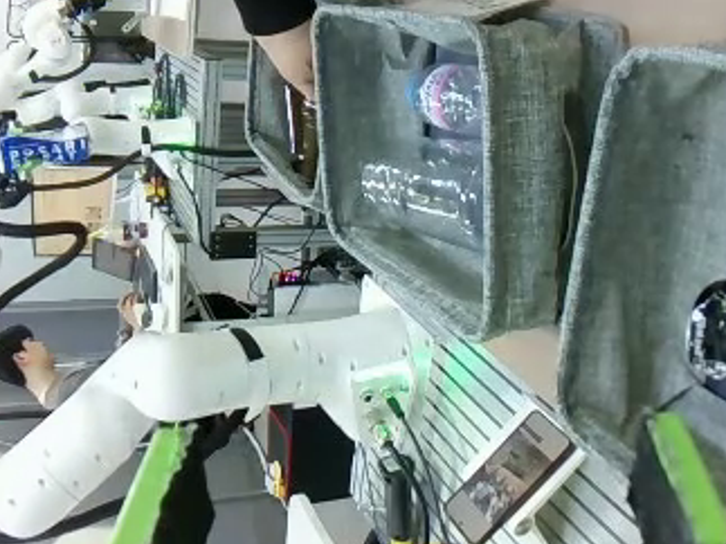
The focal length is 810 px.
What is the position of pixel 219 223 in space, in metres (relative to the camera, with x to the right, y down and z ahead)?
(-0.473, -0.155, 2.635)

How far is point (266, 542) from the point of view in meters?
4.34

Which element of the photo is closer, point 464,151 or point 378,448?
point 464,151

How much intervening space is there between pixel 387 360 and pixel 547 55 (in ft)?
2.25

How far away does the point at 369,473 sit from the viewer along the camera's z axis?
1.22m

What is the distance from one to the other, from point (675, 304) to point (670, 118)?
0.370 ft

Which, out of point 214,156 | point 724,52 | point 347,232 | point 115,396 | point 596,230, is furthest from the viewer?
point 214,156

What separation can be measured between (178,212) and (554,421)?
2135 millimetres

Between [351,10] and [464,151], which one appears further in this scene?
[464,151]

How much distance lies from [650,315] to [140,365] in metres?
0.67

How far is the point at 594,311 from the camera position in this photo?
0.45 meters

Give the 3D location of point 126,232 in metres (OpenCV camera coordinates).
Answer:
(-0.970, -0.152, 3.239)

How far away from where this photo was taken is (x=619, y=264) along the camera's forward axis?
44.1 cm

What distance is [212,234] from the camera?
2.62 meters

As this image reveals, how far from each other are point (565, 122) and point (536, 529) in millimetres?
468

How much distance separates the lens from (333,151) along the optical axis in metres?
0.75

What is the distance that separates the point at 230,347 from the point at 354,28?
489 millimetres

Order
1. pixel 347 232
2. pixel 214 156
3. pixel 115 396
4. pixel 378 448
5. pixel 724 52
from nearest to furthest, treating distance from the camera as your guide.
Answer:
1. pixel 724 52
2. pixel 347 232
3. pixel 115 396
4. pixel 378 448
5. pixel 214 156

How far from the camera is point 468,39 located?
487 millimetres

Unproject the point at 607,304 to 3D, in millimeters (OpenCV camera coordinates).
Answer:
(139, 20, 448)

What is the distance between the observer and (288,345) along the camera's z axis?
1082mm

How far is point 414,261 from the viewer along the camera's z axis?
0.69 metres

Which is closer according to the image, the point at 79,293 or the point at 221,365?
the point at 221,365
